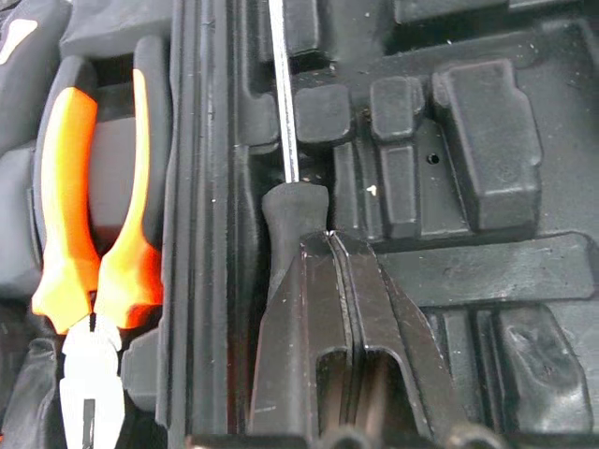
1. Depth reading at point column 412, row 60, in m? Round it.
Around 0.13 m
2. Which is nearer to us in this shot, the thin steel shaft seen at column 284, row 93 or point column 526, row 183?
Point column 526, row 183
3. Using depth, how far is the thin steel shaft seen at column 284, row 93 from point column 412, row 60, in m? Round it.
Around 0.05 m
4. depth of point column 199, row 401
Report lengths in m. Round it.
Around 0.10 m
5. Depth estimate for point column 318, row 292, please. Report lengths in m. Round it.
Around 0.07 m
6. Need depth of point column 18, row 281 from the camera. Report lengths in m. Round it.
Around 0.13 m
